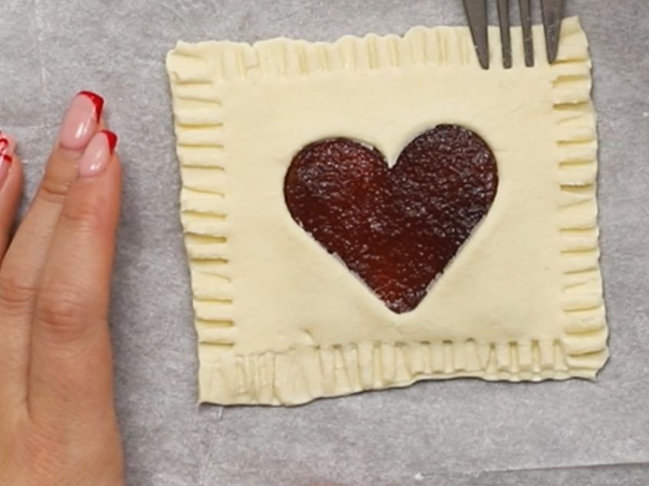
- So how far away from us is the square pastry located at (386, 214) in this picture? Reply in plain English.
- Roughly 37.8 centimeters from the viewpoint.
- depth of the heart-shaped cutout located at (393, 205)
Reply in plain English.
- Estimated at 37.9 centimeters.
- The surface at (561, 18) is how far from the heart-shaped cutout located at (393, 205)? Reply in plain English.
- Around 5.6 centimeters, point to point.
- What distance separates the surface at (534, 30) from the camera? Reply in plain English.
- I'd estimate 38.2 centimeters.
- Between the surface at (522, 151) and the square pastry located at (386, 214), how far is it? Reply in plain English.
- Straight line: 3.3 centimeters.
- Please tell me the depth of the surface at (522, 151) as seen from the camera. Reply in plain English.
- Estimated at 38.1 centimeters.
